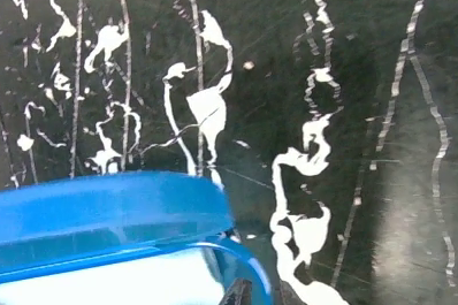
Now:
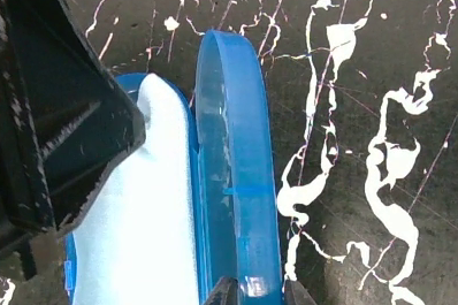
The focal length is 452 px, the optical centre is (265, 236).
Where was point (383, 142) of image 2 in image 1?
[286, 216]
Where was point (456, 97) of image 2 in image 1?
[356, 142]
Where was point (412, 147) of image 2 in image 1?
[319, 214]
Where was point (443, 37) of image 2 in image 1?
[326, 71]
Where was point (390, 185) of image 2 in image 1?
[306, 262]
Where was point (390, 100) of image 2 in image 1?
[282, 166]
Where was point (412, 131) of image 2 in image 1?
[315, 196]
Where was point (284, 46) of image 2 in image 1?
[149, 135]
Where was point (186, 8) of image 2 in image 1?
[34, 120]
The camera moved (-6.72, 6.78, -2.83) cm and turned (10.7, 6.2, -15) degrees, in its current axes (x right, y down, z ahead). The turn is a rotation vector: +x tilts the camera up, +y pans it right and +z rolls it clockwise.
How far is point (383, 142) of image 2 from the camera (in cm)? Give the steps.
In image 1: (286, 216)
Lens distortion: small
Corrected for the turn = (286, 216) rotated by (-10.7, -6.2, 15) degrees = (231, 300)
Disparity in y = 300 - 142 = 158 px
Pixels from centre = 300 - 236 = 64 px
Depth = (focal length · move down - pixels from centre · move ahead) / disparity = (452 · 6.78 - 64 · (-2.83)) / 158 = (3064.56 - (-181.12)) / 158 = 3245.68 / 158 = 20.5 cm
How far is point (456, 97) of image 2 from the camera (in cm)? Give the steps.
In image 1: (356, 142)
Lens distortion: small
Corrected for the turn = (356, 142) rotated by (-10.7, -6.2, 15) degrees = (315, 247)
Disparity in y = 247 - 97 = 150 px
Pixels from centre = 247 - 236 = 11 px
Depth = (focal length · move down - pixels from centre · move ahead) / disparity = (452 · 6.78 - 11 · (-2.83)) / 150 = (3064.56 - (-31.13)) / 150 = 3095.69 / 150 = 20.6 cm
